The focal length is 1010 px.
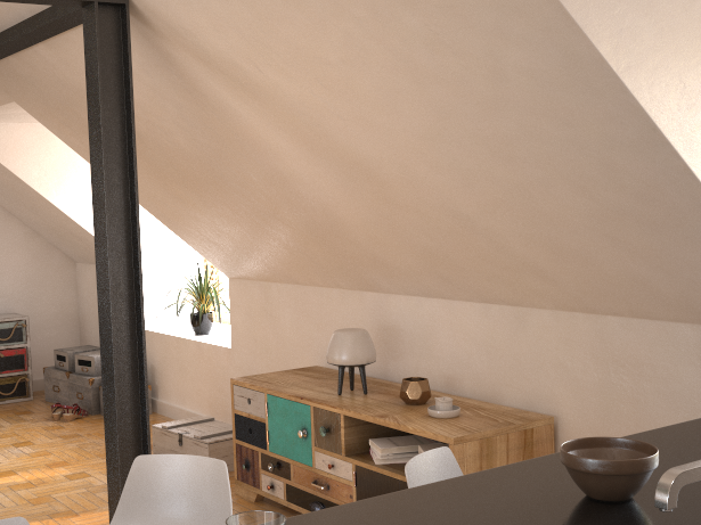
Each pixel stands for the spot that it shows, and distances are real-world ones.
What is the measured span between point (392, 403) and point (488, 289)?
69cm

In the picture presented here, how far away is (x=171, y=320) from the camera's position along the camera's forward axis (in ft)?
25.9

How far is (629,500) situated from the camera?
222 centimetres

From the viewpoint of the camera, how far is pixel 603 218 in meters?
3.43

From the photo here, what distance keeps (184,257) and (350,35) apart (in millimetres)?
4910

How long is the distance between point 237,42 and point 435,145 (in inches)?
32.1

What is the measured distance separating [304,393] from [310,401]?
16 cm

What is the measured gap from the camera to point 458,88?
10.5ft

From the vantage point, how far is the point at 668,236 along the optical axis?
3.33 m

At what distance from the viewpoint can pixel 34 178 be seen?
23.6 feet

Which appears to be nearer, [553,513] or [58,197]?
[553,513]

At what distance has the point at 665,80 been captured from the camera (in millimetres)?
2869

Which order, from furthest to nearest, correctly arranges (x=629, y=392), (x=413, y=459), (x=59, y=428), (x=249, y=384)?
(x=59, y=428) → (x=249, y=384) → (x=629, y=392) → (x=413, y=459)

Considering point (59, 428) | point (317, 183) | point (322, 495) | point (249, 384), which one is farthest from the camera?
point (59, 428)

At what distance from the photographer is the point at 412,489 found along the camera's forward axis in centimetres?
233

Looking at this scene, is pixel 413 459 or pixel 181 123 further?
pixel 181 123

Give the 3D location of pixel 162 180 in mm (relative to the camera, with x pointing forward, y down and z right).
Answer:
(5495, -451, -1033)

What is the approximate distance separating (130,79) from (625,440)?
2.36 metres

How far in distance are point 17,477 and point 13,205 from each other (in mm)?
2902

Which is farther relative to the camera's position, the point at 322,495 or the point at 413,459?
the point at 322,495

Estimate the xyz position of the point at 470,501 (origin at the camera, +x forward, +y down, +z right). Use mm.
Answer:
(2233, 526, 262)

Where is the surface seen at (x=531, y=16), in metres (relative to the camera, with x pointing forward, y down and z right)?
(2.72, -0.65, 0.48)

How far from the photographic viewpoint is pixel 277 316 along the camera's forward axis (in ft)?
19.9
